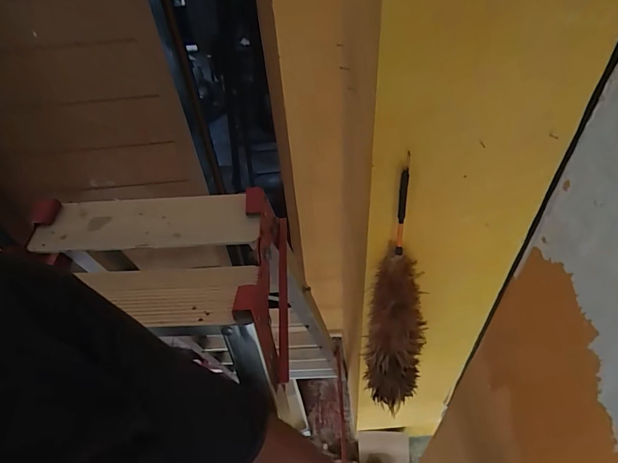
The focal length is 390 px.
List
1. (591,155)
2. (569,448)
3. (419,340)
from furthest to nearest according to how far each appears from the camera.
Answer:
(419,340) → (569,448) → (591,155)

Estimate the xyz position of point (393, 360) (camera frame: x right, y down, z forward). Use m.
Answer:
(0.249, 0.381, 1.145)

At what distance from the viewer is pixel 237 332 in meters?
0.391

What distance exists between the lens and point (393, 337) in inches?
42.76

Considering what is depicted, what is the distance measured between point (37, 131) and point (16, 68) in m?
0.256

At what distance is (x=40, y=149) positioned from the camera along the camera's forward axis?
169.2 cm

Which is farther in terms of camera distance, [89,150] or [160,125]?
[89,150]

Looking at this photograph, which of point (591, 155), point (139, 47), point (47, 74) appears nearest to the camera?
point (591, 155)

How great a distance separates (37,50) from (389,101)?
1397 millimetres

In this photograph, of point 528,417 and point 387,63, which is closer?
point 528,417

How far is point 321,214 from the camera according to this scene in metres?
1.813

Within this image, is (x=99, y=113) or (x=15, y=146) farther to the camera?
(x=15, y=146)

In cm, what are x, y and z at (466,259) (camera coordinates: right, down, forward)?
(38.6, 6.8, 95.2)

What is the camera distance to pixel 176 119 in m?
1.469

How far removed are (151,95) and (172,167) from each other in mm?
300

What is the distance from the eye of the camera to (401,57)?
0.662 meters

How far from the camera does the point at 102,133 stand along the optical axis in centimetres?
160.2

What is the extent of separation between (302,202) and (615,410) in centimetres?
164.9

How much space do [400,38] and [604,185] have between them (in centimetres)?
49.7

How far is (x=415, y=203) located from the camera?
2.933 ft

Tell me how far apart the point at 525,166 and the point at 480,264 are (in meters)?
0.272

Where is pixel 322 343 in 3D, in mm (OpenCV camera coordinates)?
(43, 356, 1232)

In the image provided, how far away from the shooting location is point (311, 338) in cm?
122.6
